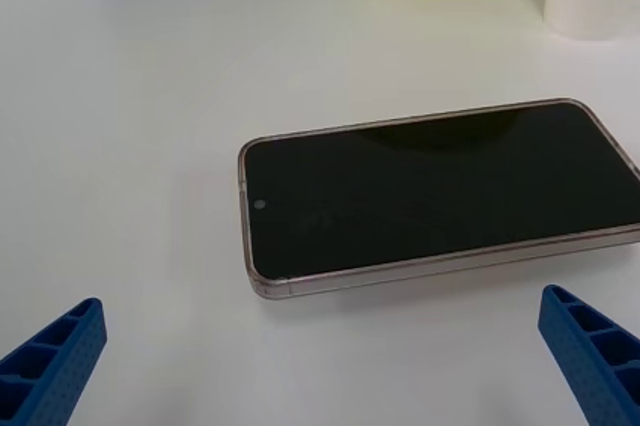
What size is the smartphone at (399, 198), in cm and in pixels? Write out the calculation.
True size ≈ 16.3 cm
Endpoints: (242, 223), (631, 162)
Size in pixels = √((631 - 242)² + (223 - 162)²) = 394 px
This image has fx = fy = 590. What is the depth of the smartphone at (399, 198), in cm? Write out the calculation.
Depth = focal length × true size / size in pixels = 590 × 16.3 / 394 = 24.4 cm
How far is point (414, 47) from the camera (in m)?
0.390
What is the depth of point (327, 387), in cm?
21.8
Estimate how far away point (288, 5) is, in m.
0.441
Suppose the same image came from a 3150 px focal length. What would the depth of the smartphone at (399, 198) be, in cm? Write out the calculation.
Depth = focal length × true size / size in pixels = 3150 × 16.3 / 394 = 130.3 cm
